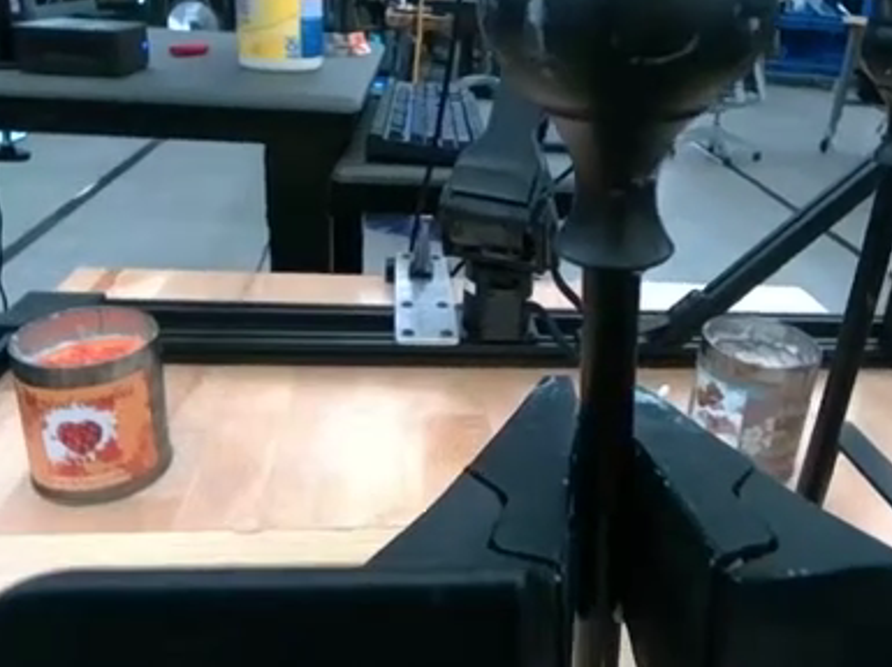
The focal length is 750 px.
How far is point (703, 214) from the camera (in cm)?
360.4
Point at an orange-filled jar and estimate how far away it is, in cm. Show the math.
Pixel: (86, 357)
Edges: (79, 308), (104, 501)
Size in pixels = √((104 - 79)² + (501 - 308)²) = 195 px
Real size ≈ 11.1 cm
Distance = focal length × real size / size in pixels = 750 × 11.1 / 195 = 42.7 cm
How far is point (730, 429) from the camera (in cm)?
47.7
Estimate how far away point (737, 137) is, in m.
5.23
